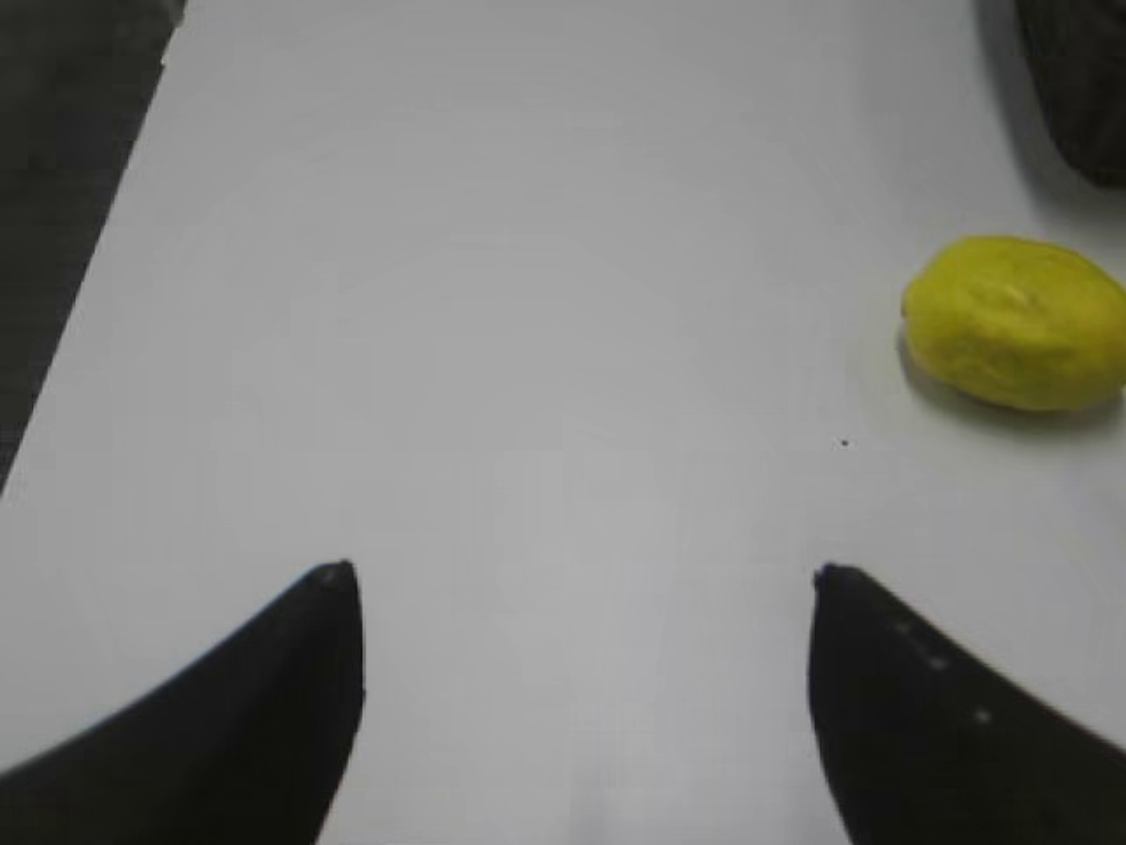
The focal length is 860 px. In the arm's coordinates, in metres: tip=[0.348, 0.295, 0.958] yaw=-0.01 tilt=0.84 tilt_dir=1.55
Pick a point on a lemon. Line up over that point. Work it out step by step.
Lemon: at (1017, 324)
Going straight down, the gripper lands at: (568, 759)
Gap right in the picture: about 0.156 m
Gap up in the picture: about 0.138 m
Picture right, in the arm's axes = (cos(yaw), sin(yaw)) = (cos(-0.01), sin(-0.01)) = (1.000, -0.010)
Picture up, in the arm's axes = (-sin(yaw), cos(yaw)) = (0.010, 1.000)
Move = gap right * picture right + gap up * picture up = 0.156 * (1.000, -0.010) + 0.138 * (0.010, 1.000) = (0.157, 0.136) m
Goal = tip + move = (0.348, 0.295) + (0.157, 0.136) = (0.505, 0.431) m
Length of the move = sqrt(0.157^2 + 0.136^2) = 0.208 m
Lined up to begin with (within 0.02 m)? 0.208 >= 0.02, so no
